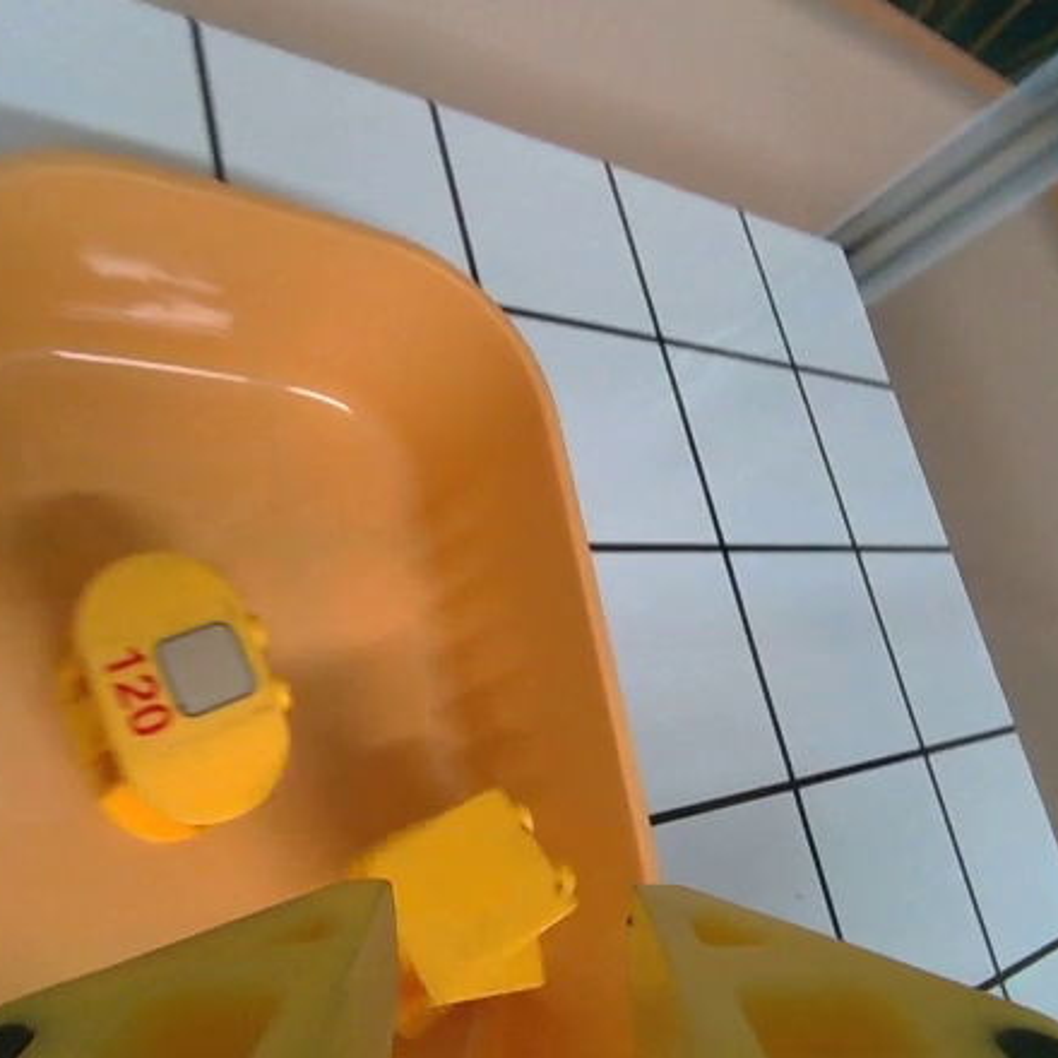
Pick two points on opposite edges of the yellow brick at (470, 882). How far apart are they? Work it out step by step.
Real size ≈ 4.4 cm
Opposite edges: (439, 816), (521, 990)
Size in pixels = √((521 − 439)² + (990 − 816)²) = 192 px
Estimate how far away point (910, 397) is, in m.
0.59
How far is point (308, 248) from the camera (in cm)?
24.5
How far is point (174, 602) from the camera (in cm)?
21.6
